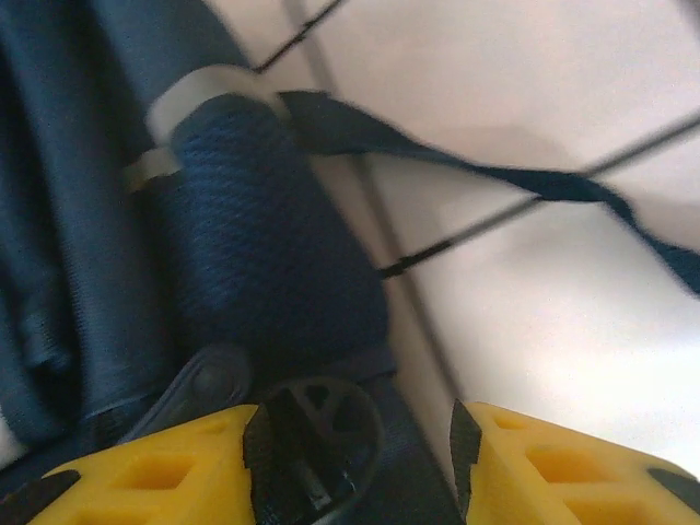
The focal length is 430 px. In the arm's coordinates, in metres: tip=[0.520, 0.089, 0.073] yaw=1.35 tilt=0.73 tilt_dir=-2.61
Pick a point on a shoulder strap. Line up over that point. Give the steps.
Shoulder strap: at (263, 251)
Spot straight below the gripper: (377, 416)
Offset right in the picture ≈ -0.027 m
Offset up in the picture ≈ 0.039 m
Picture right, in the arm's axes = (cos(yaw), sin(yaw)) = (cos(1.35), sin(1.35)) = (0.219, 0.976)
Picture up, in the arm's axes = (-sin(yaw), cos(yaw)) = (-0.976, 0.219)
Move = offset right · picture right + offset up · picture up = -0.027 · (0.219, 0.976) + 0.039 · (-0.976, 0.219) = (-0.044, -0.018) m
Target = tip + move = (0.520, 0.089) + (-0.044, -0.018) = (0.476, 0.071) m
Distance to move = √((-0.044)² + (-0.018)²) = 0.048 m
Lined up before the move (within 0.02 m)? 0.048 ≥ 0.02, so no
